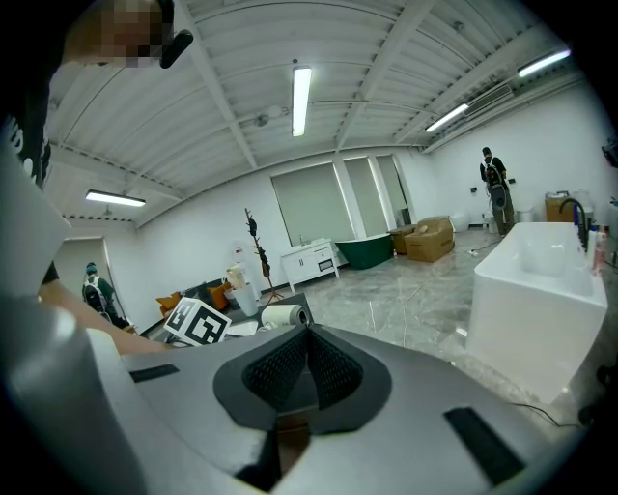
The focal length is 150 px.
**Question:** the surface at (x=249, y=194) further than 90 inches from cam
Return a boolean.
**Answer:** true

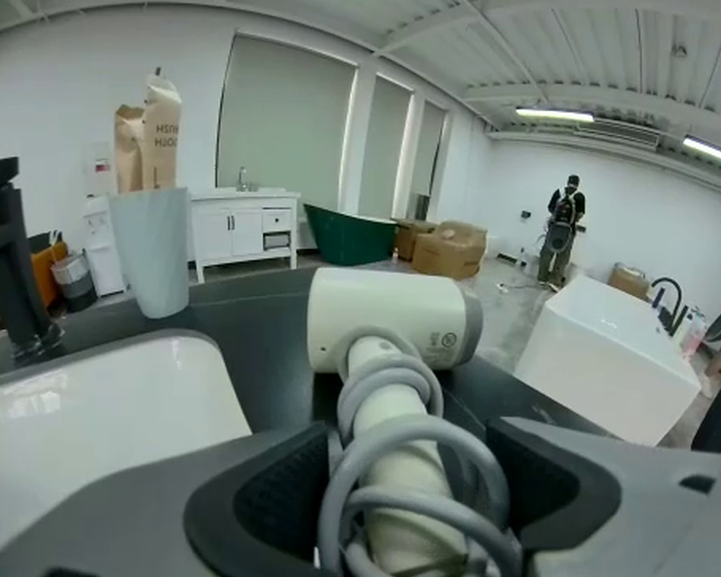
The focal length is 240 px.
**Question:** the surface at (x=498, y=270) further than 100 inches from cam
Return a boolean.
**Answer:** true

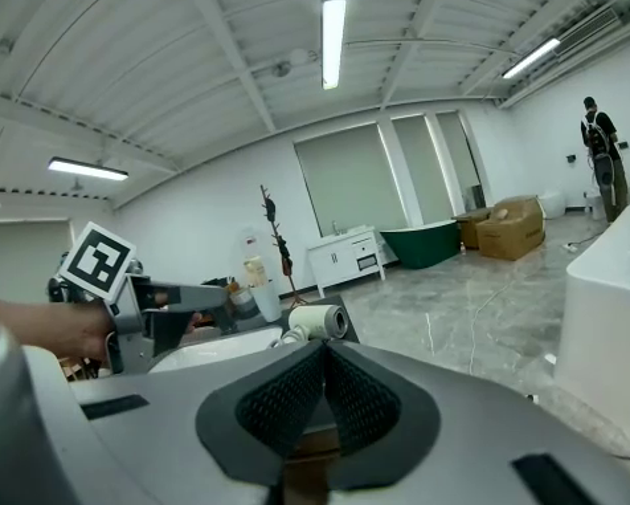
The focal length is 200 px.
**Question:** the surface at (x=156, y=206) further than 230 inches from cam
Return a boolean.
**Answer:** false

